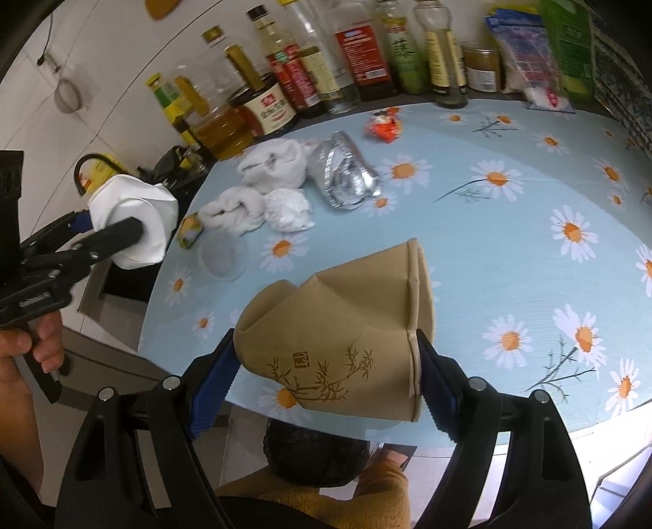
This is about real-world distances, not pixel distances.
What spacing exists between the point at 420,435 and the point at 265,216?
0.252 metres

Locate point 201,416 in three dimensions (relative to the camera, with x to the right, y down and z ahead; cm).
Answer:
(-3.9, 4.6, 6.3)

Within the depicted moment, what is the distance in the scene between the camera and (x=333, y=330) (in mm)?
87

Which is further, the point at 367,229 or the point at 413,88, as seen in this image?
the point at 413,88

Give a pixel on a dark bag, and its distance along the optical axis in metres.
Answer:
[318, 455], 0.499 metres

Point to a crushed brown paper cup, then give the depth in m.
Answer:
[346,325], 0.087 m

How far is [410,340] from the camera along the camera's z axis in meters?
0.089

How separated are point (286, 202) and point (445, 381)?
215 mm

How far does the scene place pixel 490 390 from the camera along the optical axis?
61 mm

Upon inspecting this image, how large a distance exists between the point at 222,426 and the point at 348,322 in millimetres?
1332

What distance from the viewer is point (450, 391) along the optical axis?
0.067 meters

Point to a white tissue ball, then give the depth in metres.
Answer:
(288, 210), 0.241 metres

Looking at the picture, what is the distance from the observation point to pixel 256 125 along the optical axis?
1.263ft

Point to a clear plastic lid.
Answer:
(223,256)

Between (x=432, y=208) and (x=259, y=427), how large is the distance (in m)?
1.212

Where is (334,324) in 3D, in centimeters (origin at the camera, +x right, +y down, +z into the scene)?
(0.4, 1.9, 8.7)

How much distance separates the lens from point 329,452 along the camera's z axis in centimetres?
51.5

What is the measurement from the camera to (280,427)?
50.9cm

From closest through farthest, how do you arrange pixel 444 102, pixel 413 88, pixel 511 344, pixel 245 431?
1. pixel 511 344
2. pixel 444 102
3. pixel 413 88
4. pixel 245 431

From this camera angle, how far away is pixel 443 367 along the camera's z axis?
0.080 m

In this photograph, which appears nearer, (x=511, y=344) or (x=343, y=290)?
(x=343, y=290)
